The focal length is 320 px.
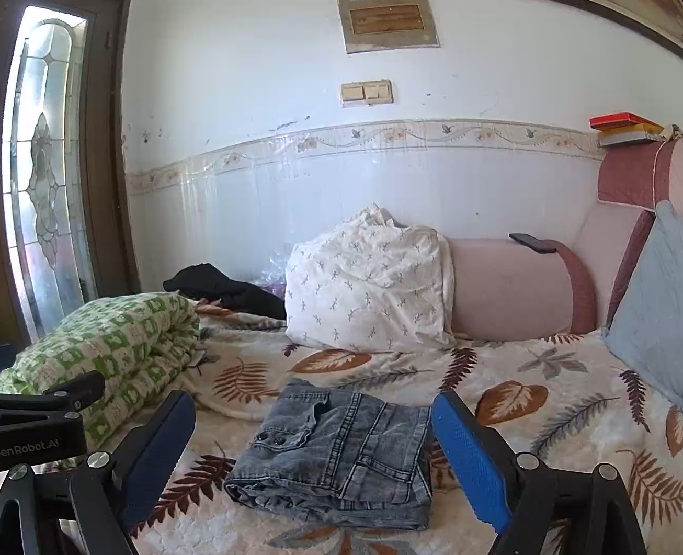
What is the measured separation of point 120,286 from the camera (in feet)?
3.62

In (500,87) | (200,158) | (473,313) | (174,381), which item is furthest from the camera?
(200,158)

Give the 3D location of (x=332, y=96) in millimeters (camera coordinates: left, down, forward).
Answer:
(15, -614, 966)

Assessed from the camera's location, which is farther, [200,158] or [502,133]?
[200,158]

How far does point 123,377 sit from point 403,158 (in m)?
0.95

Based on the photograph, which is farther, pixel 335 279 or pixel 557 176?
pixel 557 176

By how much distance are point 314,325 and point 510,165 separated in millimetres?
803

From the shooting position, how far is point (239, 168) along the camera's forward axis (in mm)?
1082

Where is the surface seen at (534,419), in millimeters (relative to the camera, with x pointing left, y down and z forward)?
(-309, 211, 401)

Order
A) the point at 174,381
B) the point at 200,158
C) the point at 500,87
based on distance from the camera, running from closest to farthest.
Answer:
the point at 174,381 < the point at 500,87 < the point at 200,158

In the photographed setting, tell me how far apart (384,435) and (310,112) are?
1.00 meters

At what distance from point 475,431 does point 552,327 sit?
76.9 centimetres

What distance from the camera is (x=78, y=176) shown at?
87.7cm

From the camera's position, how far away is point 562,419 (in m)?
0.38

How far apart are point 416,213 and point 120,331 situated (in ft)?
2.87

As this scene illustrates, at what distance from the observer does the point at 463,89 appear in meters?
0.88

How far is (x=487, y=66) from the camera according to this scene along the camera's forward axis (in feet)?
2.75

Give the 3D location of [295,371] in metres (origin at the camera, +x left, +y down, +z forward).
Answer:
(0.089, 0.185, 0.610)

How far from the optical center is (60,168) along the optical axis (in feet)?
2.59

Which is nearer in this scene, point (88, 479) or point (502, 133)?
point (88, 479)

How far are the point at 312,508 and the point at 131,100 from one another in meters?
1.65

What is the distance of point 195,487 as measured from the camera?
29.8cm

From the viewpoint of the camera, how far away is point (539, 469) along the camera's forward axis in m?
0.07
